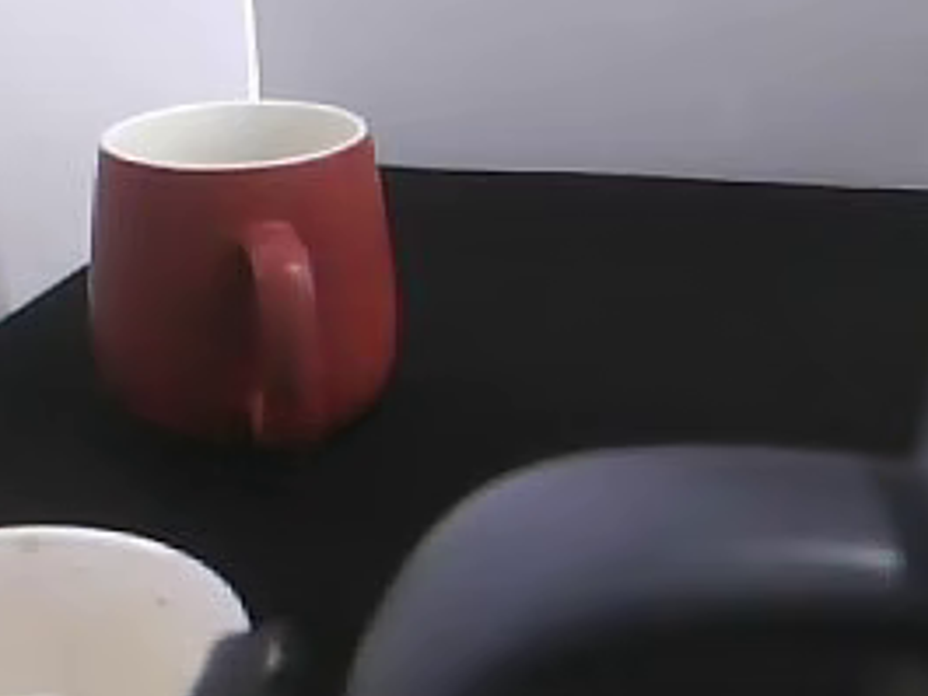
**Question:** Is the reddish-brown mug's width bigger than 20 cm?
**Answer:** No.

